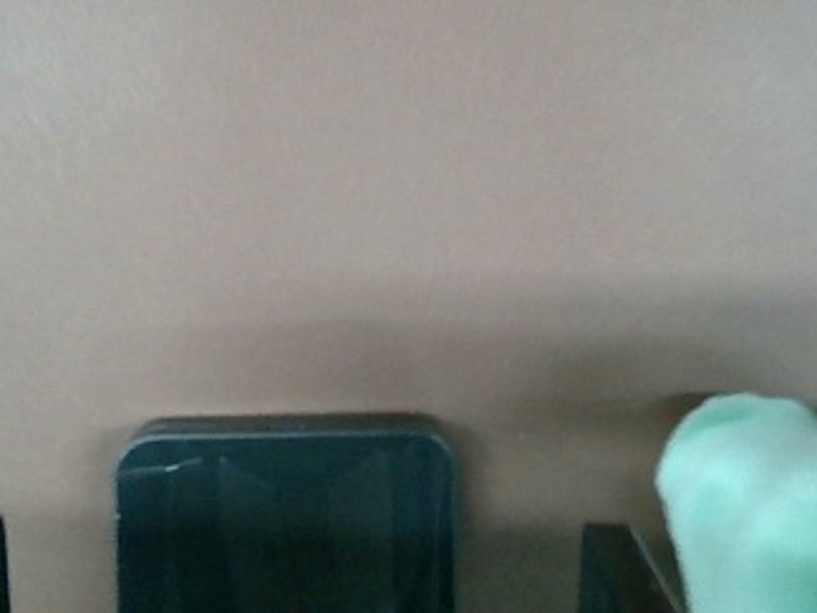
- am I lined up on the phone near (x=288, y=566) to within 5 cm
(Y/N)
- Y
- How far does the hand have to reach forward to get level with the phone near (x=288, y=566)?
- ~1.5 in
